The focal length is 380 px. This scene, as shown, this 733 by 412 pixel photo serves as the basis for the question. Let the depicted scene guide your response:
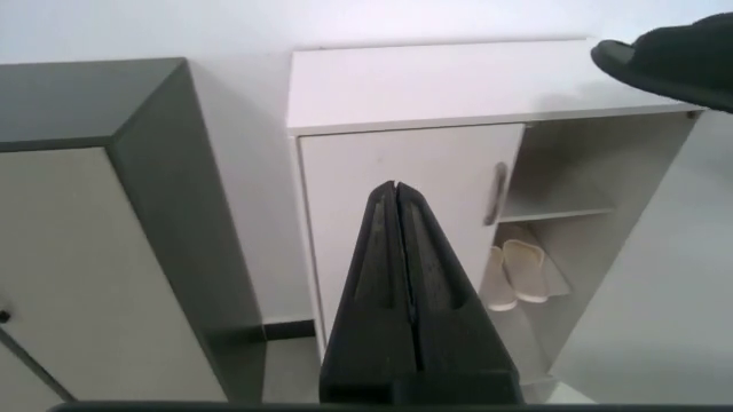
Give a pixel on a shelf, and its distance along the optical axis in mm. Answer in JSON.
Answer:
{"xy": [562, 211], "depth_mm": 582}

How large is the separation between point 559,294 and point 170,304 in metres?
0.677

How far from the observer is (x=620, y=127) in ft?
1.857

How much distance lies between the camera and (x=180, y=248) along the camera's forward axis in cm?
51.0

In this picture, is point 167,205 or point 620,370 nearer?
point 167,205

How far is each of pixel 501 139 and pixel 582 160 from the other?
34.2 centimetres

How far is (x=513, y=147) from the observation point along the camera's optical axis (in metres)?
0.422

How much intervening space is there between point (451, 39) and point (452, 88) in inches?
8.11

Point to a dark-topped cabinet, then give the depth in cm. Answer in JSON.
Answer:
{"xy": [79, 103], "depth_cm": 42.6}

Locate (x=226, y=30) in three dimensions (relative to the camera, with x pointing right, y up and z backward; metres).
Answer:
(-0.209, 0.272, -0.553)

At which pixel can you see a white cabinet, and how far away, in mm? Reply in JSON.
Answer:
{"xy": [459, 85], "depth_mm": 453}

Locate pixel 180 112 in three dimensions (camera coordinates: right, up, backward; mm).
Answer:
(-269, 144, -537)

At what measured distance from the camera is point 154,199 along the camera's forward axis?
44.1 cm

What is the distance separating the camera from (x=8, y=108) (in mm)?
417

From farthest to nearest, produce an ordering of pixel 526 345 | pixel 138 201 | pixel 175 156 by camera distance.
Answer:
pixel 526 345 > pixel 175 156 > pixel 138 201

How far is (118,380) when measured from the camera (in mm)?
600

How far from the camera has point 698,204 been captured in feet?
1.569

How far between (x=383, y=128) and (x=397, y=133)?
0.057 feet

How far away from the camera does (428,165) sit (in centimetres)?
42.1

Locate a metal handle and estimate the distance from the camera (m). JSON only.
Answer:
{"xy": [497, 191], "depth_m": 0.455}

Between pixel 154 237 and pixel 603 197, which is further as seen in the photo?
pixel 603 197
